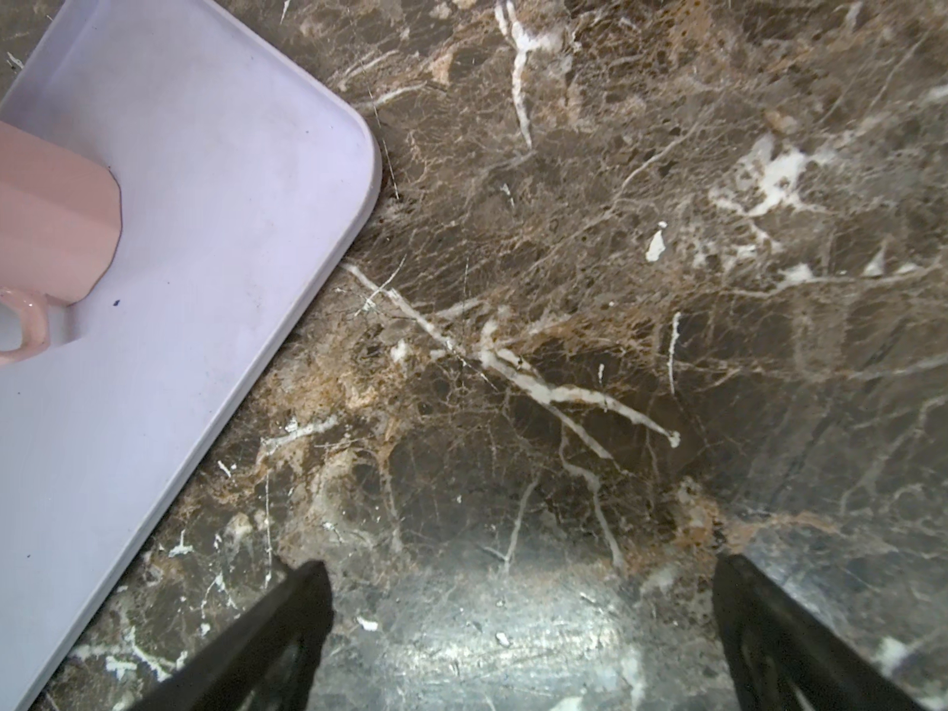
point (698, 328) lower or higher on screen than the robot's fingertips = higher
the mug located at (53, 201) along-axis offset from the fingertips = 15.9 cm
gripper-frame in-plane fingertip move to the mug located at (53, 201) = 24.3 cm left, 6.0 cm up
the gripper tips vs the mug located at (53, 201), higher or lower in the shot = lower
